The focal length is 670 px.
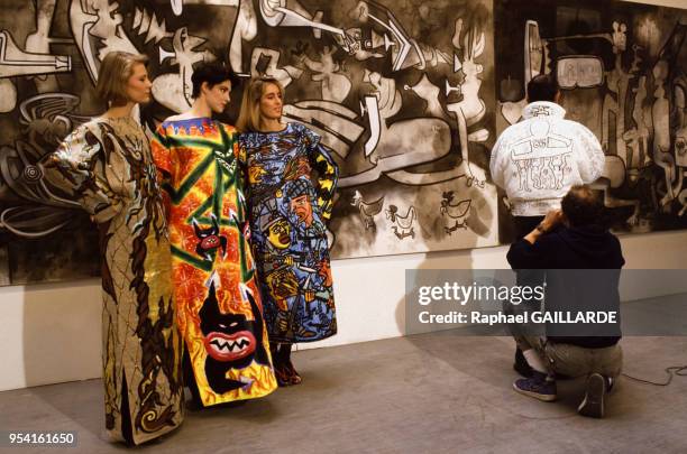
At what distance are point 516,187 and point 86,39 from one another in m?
2.46

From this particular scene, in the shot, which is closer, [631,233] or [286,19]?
[286,19]

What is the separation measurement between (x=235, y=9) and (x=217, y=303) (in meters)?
1.88

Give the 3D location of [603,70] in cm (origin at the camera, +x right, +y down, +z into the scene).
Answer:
(207, -125, 536)

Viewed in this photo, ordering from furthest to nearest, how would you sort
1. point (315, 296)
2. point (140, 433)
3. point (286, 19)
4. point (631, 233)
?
1. point (631, 233)
2. point (286, 19)
3. point (315, 296)
4. point (140, 433)

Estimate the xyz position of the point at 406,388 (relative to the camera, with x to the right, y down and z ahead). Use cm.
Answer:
(33, 84, 350)

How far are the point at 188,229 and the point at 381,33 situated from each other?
2105 mm

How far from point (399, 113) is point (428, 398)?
6.62 feet

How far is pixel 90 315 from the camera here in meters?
3.81

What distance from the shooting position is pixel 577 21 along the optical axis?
522 centimetres

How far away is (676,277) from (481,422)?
3.72 meters

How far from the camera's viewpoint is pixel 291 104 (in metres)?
4.18

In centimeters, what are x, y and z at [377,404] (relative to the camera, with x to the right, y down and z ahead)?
(17, 86, 328)

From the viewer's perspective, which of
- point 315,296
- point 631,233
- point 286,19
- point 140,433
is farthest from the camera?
point 631,233

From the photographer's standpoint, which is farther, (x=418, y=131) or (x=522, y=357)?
(x=418, y=131)

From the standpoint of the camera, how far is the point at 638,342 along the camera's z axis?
432 cm

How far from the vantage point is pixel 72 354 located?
377 cm

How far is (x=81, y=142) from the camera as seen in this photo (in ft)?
8.84

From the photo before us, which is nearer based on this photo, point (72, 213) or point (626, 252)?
point (72, 213)

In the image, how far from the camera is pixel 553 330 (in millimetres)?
3084

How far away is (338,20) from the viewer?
14.1 feet

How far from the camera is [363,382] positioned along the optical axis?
3.62 meters

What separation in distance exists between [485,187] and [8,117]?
122 inches
